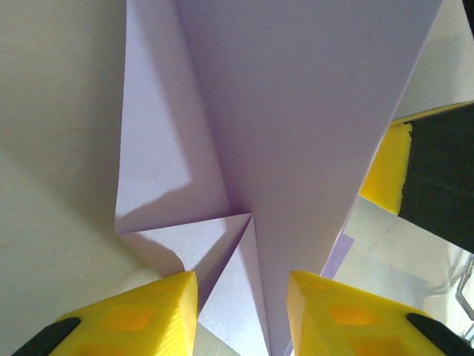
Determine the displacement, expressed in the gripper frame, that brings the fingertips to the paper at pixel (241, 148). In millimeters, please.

0mm left, 36mm up, 29mm forward

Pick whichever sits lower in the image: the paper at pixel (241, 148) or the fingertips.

the fingertips

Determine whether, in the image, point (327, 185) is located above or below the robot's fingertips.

above

